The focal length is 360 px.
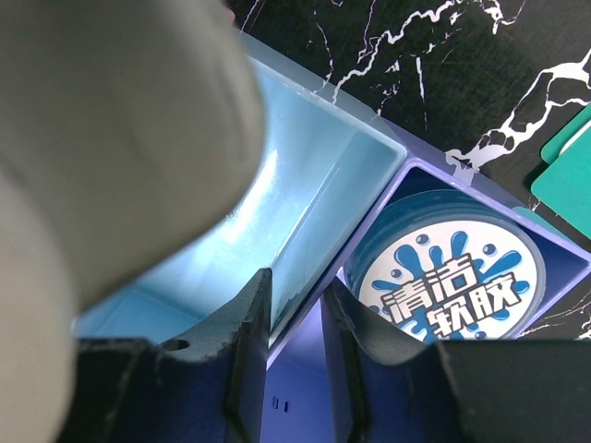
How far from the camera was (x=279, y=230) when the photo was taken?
0.196 m

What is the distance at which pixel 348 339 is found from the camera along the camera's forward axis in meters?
0.077

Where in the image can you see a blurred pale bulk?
(111, 138)

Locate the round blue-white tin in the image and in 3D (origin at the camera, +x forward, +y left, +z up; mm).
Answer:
[447,286], at (121, -50, -20)

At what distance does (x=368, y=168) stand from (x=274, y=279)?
8.6cm

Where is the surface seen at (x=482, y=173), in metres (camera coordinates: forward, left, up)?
(0.176, -0.090, 0.025)

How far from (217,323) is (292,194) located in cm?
10.7

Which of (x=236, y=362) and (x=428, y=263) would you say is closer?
(x=236, y=362)

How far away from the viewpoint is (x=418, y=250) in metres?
0.115

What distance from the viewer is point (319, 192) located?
18.2 centimetres

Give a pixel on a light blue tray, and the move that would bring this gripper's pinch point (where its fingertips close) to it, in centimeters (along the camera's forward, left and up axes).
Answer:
(305, 174), offset (3.1, -0.5, 4.4)

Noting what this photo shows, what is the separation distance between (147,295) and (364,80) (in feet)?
0.572

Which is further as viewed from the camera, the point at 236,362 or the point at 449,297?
the point at 449,297

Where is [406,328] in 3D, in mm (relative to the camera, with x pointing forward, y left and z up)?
(129, -38, -37)

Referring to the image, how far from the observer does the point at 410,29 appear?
15.0cm

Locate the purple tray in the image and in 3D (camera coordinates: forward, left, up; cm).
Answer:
(406, 171), at (10.6, -3.2, 1.6)

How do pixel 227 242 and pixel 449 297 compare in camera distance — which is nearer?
pixel 449 297

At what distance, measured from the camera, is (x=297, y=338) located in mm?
231

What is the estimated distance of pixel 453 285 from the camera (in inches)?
4.74

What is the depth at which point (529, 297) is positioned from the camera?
12.1 cm

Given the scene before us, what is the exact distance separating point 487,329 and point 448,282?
2.6cm
